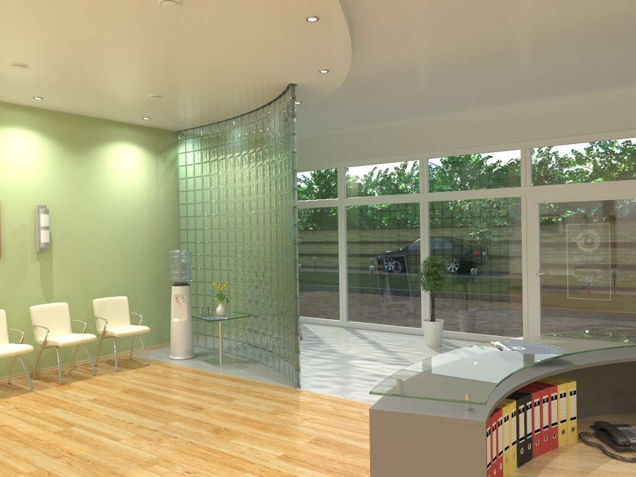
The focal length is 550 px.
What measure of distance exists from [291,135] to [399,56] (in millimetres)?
1402

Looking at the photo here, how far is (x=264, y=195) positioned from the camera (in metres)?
7.11

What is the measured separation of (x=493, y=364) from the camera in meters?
2.31

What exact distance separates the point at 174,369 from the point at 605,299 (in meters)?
5.81

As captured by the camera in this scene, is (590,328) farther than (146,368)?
Yes

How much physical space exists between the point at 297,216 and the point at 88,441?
9.69ft

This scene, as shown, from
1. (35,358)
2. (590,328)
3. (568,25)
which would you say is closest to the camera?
(568,25)

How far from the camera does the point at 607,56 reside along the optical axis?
5.74 metres

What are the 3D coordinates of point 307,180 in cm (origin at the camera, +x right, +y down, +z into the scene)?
(-21, -111, 1052)

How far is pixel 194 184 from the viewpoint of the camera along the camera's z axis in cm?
843

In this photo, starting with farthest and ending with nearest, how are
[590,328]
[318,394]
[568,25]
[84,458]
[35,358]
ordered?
[590,328]
[35,358]
[318,394]
[568,25]
[84,458]

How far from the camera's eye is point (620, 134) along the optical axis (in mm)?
7301

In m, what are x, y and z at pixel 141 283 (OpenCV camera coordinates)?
(-2.61, 0.67, 8.14)

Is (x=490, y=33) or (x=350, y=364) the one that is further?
(x=350, y=364)

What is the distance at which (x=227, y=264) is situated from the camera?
7.93 m

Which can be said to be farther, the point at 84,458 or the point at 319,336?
the point at 319,336

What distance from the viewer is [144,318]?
8.18 m

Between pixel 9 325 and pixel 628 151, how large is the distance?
815cm

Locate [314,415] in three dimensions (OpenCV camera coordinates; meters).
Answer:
(-0.03, 1.66, 5.16)

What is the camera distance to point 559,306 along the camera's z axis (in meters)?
7.82

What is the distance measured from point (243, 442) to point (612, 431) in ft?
9.58

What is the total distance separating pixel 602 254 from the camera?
748 centimetres

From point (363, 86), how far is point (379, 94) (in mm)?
472
